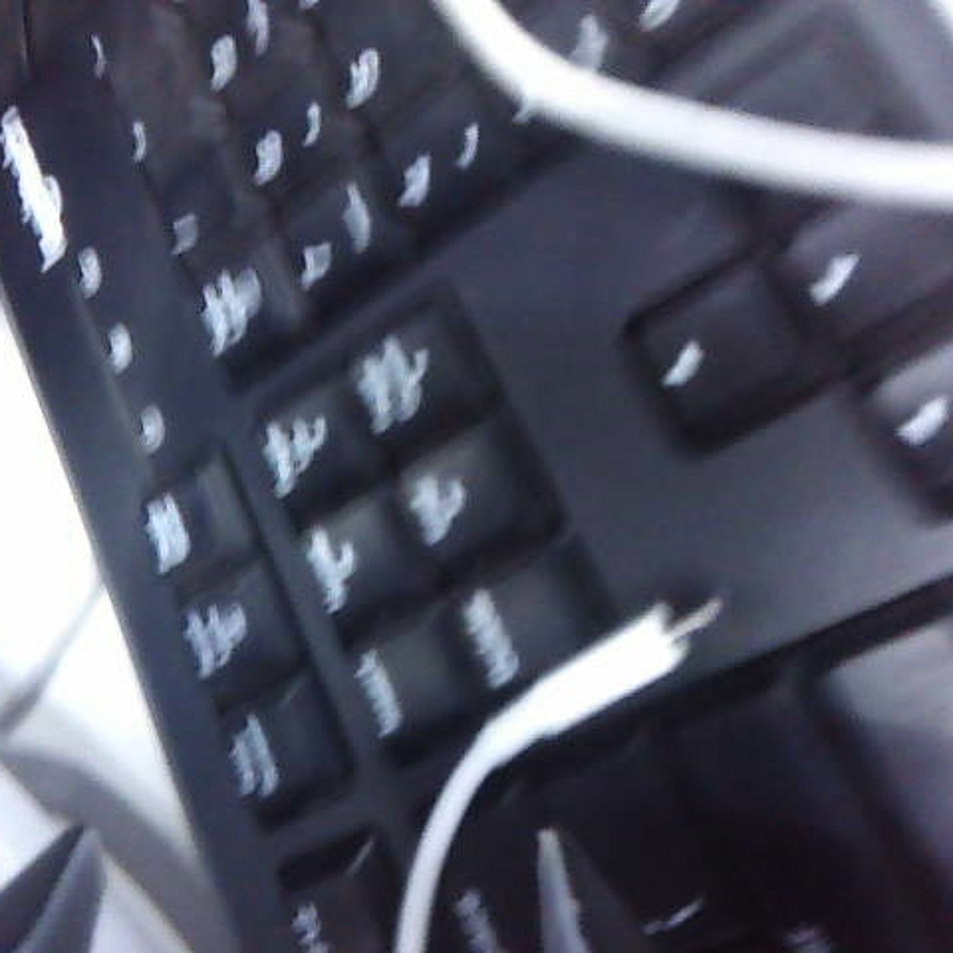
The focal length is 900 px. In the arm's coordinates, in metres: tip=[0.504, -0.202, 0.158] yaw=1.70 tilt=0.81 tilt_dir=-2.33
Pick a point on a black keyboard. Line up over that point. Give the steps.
Black keyboard: pixel (421, 382)
Where the gripper would land: (465, 780)
Gap right in the picture ≈ -0.007 m
Gap up in the picture ≈ 0.055 m
Picture right, in the arm's axes = (cos(yaw), sin(yaw)) = (cos(1.70), sin(1.70)) = (-0.129, 0.992)
Picture up, in the arm's axes = (-sin(yaw), cos(yaw)) = (-0.992, -0.129)
Move = gap right × picture right + gap up × picture up = -0.007 × (-0.129, 0.992) + 0.055 × (-0.992, -0.129) = (-0.054, -0.014) m
Target = tip + move = (0.504, -0.202) + (-0.054, -0.014) = (0.450, -0.216) m
Length of the move = √((-0.054)² + (-0.014)²) = 0.056 m
Already lined up (within 0.02 m)? 0.056 ≥ 0.02, so no
